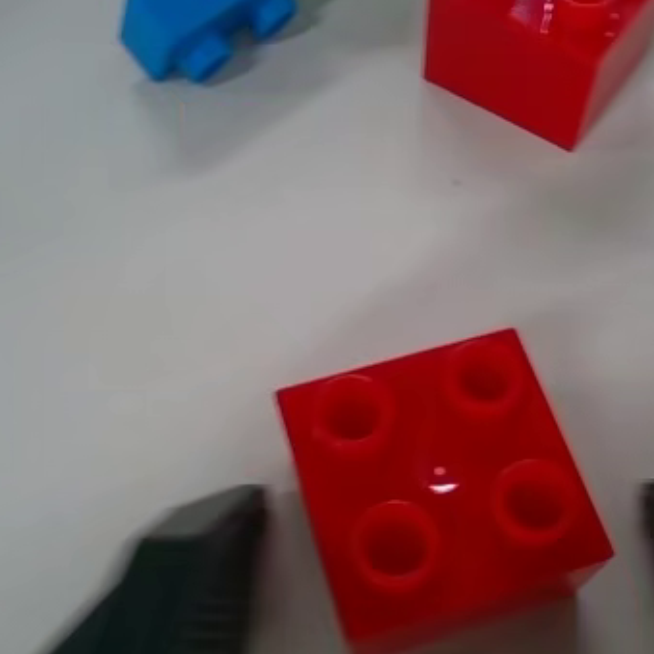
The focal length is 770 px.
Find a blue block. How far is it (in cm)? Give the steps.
Position in the image: (178, 26)
Edges: (122, 32), (276, 32)
Size in the image = 276 - 122 = 154 px
True size ≈ 2.7 cm
Distance = focal length * true size / size in the image = 770 * 2.7 / 154 = 13.5 cm
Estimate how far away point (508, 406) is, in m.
0.09
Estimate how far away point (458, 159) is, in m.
0.13
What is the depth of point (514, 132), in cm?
13.7
